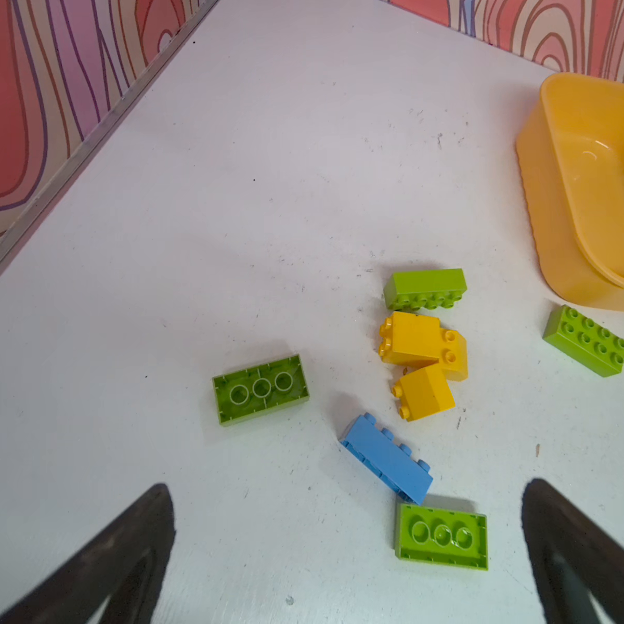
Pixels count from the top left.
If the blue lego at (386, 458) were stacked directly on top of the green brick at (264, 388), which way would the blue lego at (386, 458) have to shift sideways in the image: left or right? Left.
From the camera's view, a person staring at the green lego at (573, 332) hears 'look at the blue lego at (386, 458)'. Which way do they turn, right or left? Left.
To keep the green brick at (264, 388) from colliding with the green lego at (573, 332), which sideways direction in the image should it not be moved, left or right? Right.
